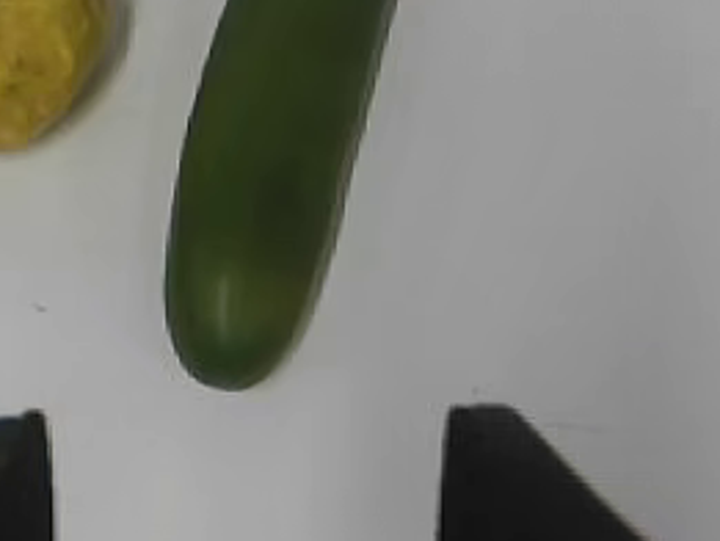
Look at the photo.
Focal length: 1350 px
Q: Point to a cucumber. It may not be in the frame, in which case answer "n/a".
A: x=285, y=106
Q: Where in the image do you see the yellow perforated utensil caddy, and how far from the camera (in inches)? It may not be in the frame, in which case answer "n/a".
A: n/a
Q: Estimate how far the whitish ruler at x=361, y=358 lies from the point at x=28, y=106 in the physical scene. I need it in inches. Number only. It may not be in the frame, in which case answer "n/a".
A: n/a
